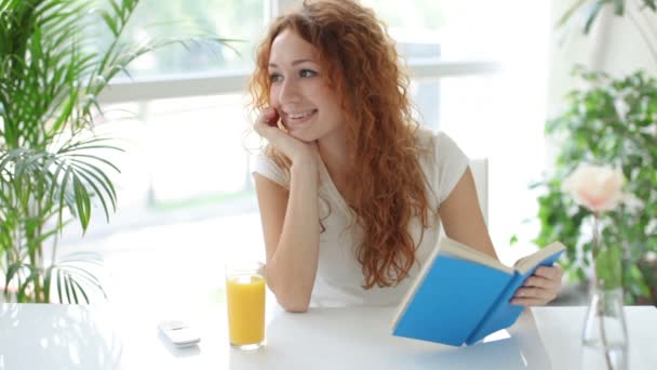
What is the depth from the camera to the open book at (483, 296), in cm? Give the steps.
Edge pixels: (392, 333), (564, 245)
Real span parallel to the image plane: about 27.6 cm
Span in the image = sqrt((564 - 392)^2 + (333 - 245)^2) = 193 px
Focal length: about 1380 px
Distance = focal length * real span / span in the image = 1380 * 27.6 / 193 = 197.3 cm
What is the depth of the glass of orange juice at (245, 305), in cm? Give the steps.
Edge pixels: (245, 261), (245, 349)
Real span parallel to the image plane: about 12.9 cm
Span in the image = 349 - 261 = 88 px
Distance = focal length * real span / span in the image = 1380 * 12.9 / 88 = 202.3 cm
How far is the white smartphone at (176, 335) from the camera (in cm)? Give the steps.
Edge pixels: (160, 334), (199, 332)
Real span parallel to the image plane: about 5.8 cm
Span in the image = sqrt((199 - 160)^2 + (334 - 332)^2) = 39 px
Distance = focal length * real span / span in the image = 1380 * 5.8 / 39 = 205.2 cm
